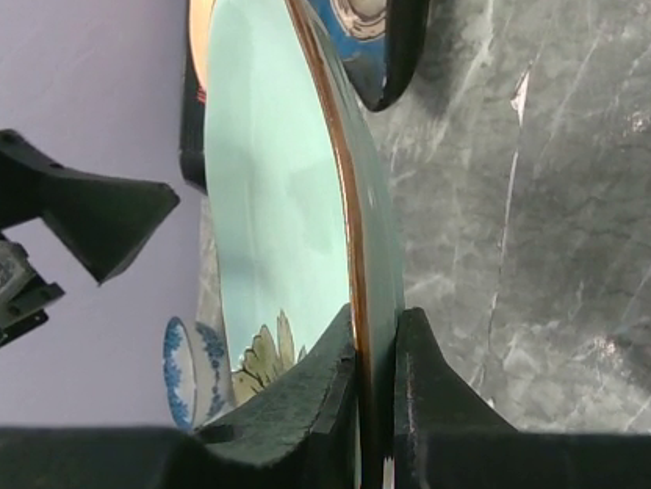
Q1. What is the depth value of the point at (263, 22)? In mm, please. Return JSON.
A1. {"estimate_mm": 189}

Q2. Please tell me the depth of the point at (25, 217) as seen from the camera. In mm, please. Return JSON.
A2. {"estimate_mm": 350}

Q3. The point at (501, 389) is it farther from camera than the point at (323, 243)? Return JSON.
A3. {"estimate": true}

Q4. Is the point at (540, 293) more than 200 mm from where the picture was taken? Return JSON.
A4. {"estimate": true}

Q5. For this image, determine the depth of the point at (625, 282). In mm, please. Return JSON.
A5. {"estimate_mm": 249}

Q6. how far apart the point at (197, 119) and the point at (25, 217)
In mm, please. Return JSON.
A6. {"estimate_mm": 397}

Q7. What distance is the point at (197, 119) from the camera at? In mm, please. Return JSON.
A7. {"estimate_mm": 725}

